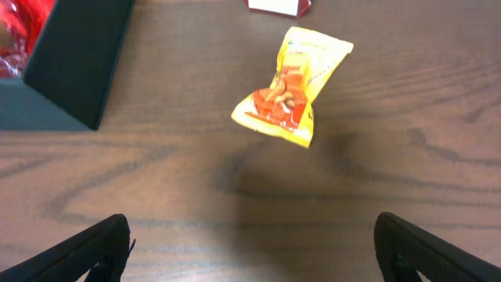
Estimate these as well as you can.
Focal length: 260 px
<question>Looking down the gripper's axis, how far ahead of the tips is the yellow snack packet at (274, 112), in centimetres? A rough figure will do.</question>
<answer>12 centimetres</answer>
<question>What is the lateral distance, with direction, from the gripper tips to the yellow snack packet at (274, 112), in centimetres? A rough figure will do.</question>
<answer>right: 2 centimetres</answer>
